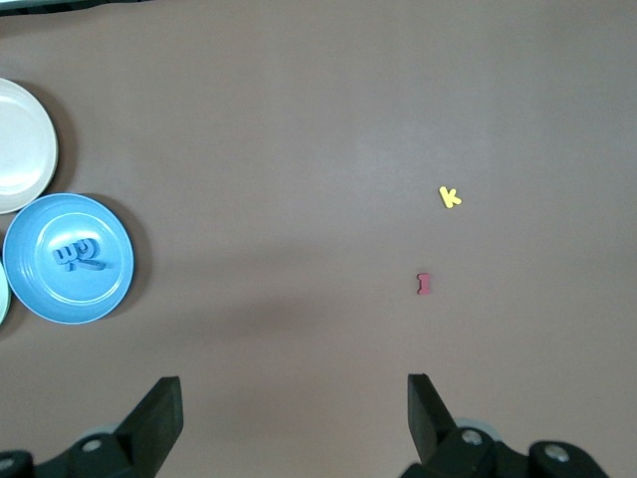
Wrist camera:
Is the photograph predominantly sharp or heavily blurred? Predominantly sharp
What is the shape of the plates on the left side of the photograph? Round
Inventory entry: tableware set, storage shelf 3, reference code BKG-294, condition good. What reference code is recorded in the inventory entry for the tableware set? The recorded reference code is BKG-294.
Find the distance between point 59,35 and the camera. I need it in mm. 566
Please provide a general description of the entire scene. The photograph shows a plain, brownish-grey surface with several plates at the left edge, one of which is blue and holds small blue letter-shaped pieces. Two small letter-shaped pieces, one yellow and one pinkish-red, lie on the right side of the surface. Black gripper parts are visible along the bottom edge.
